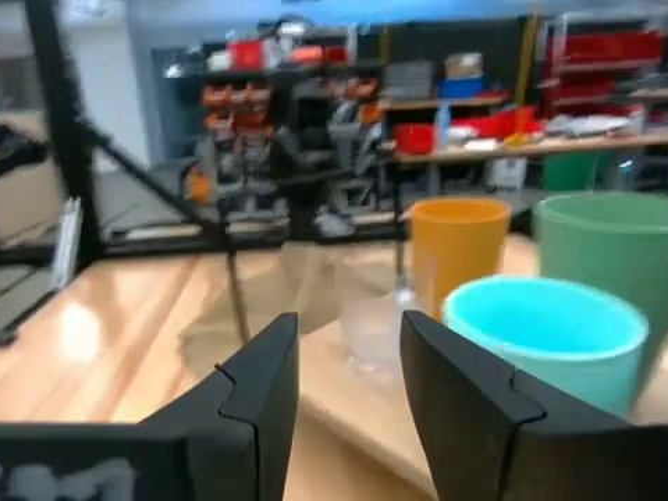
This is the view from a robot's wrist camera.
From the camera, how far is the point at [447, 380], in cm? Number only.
7.9

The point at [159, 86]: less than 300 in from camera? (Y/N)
Y

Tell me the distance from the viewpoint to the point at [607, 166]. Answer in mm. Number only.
2830

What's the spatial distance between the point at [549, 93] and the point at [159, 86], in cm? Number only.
379.0

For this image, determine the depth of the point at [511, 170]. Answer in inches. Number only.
152.6

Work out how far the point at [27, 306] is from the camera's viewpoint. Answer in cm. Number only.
55.0

